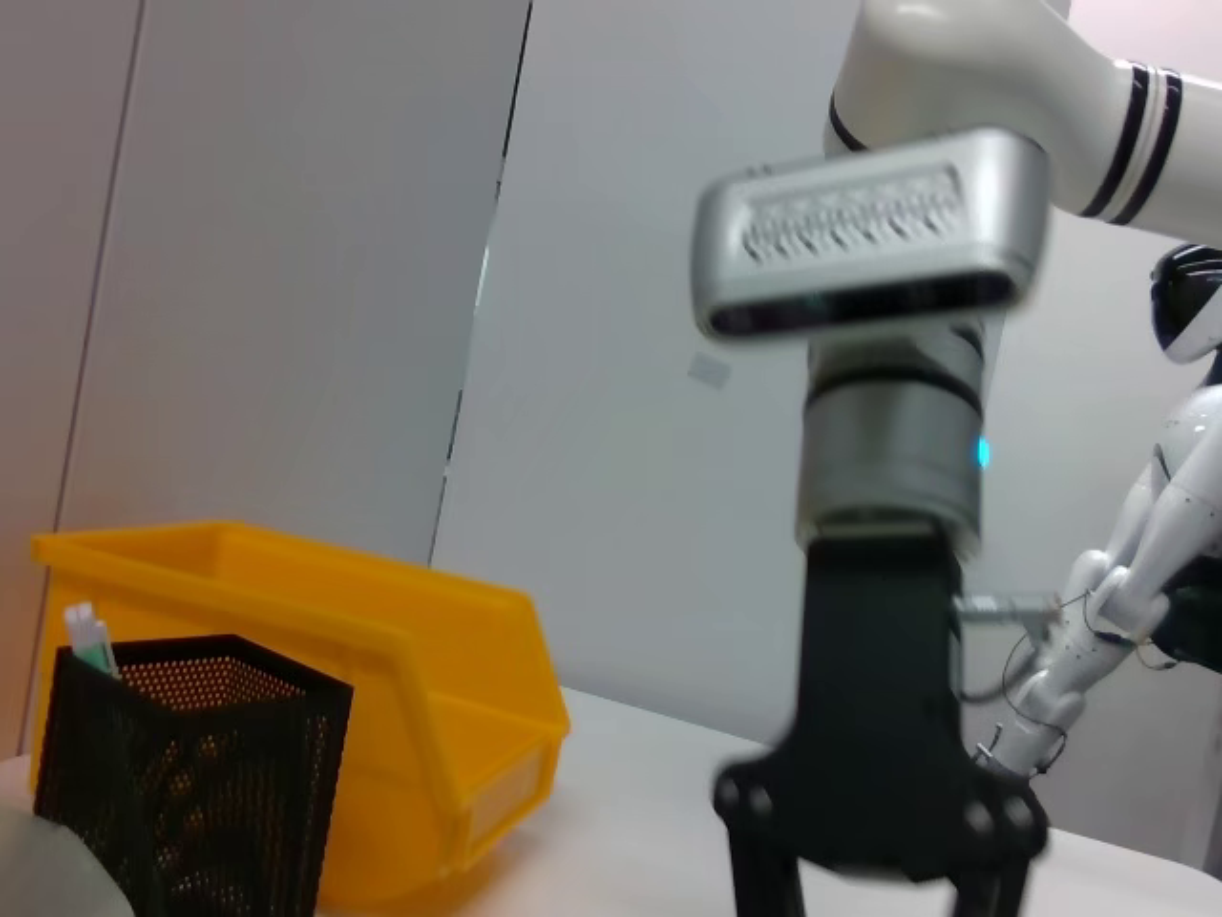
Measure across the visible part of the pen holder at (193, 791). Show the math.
Real size ~ 9.8 cm
Edge pixels: (41, 753), (333, 800)
Apparent size = sqrt((333 - 41)**2 + (800 - 753)**2) = 296 px
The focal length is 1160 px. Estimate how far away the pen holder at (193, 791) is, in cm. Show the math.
Depth = focal length * real size / apparent size = 1160 * 9.8 / 296 = 38.4 cm
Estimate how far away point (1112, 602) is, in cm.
183.6
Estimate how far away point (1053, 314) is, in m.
2.49
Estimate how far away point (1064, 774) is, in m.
2.54
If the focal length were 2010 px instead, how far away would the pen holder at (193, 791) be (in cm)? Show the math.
Depth = focal length * real size / apparent size = 2010 * 9.8 / 296 = 66.5 cm
